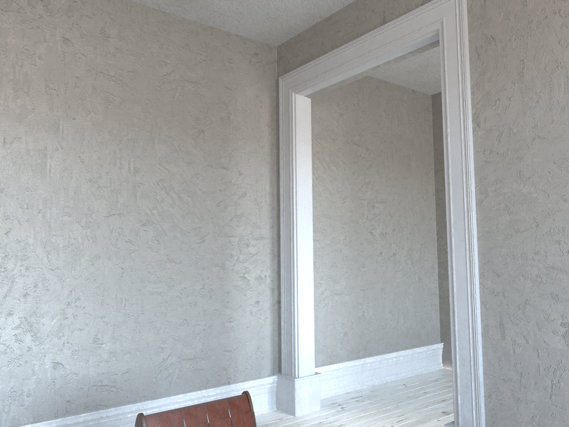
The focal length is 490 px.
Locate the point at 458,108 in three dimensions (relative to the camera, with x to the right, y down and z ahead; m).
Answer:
(0.94, -0.65, 3.02)

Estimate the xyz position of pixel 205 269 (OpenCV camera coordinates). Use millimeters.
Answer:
(-814, 459, 4010)

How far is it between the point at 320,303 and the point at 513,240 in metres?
2.36

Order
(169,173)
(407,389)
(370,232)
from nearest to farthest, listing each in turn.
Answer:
(169,173) < (407,389) < (370,232)

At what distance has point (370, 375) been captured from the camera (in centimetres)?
507

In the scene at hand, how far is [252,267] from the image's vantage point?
169 inches

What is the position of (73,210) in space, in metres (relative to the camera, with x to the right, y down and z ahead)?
(-1.61, -0.02, 3.41)

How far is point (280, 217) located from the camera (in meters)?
4.42

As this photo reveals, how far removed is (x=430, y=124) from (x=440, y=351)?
273 cm

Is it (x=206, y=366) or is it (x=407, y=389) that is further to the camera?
(x=407, y=389)

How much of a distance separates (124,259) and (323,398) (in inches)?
89.6

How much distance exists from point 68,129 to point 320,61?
2.01m

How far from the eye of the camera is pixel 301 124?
4.39 metres

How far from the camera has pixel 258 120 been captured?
4449 millimetres

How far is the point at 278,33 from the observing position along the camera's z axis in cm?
438

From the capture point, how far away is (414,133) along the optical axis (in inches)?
230

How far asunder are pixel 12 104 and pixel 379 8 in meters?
2.62

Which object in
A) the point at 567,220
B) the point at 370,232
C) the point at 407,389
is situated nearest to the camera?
the point at 567,220

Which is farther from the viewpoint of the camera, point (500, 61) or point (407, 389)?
point (407, 389)

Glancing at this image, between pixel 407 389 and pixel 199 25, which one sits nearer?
pixel 199 25

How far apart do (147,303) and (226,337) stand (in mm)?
747

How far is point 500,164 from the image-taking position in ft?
9.24

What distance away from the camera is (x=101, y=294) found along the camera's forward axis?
3488 millimetres
